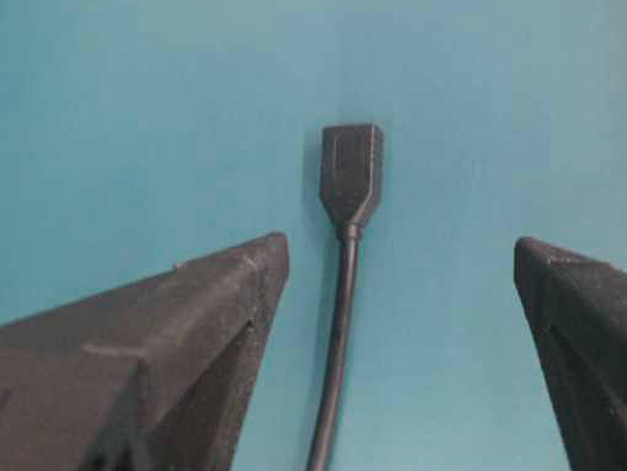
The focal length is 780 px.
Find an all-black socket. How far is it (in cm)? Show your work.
Location: (353, 171)
Edge pixels: (338, 417), (353, 125)
Apparent size = sqrt((353 - 338)^2 + (417 - 125)^2) = 292 px
Physical size: about 8.7 cm
Depth = focal length * physical size / apparent size = 780 * 8.7 / 292 = 23.2 cm
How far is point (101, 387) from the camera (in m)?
0.07
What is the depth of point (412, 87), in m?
0.25
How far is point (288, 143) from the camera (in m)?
0.25
